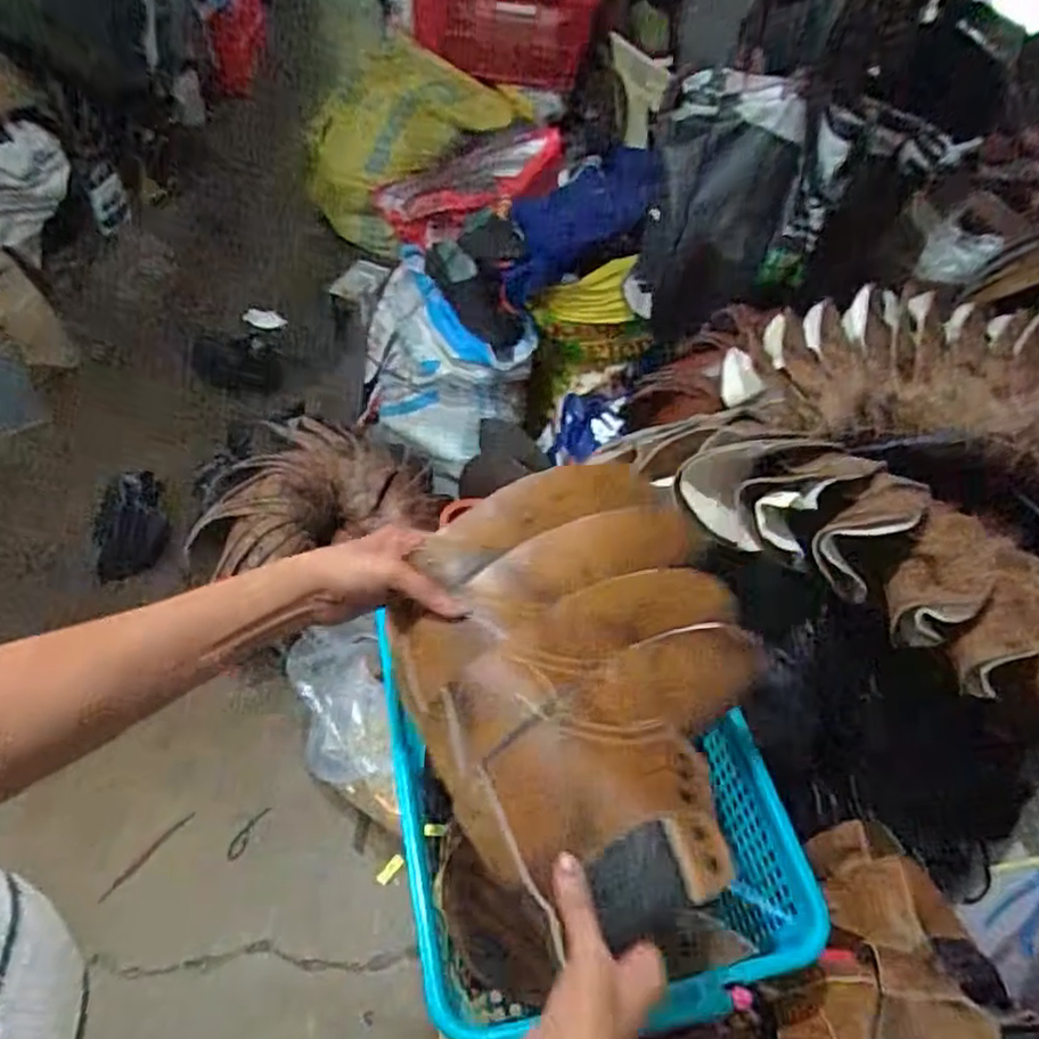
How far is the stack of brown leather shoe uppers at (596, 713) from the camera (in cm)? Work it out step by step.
Opposite edges: (517, 480), (703, 905)
Actual size ≈ 33.6 cm
Size in the image = √((703 - 517)² + (905 - 480)²) = 464 px
Focal length ≈ 770 px
Distance = focal length × actual size / size in the image = 770 × 33.6 / 464 = 55.8 cm
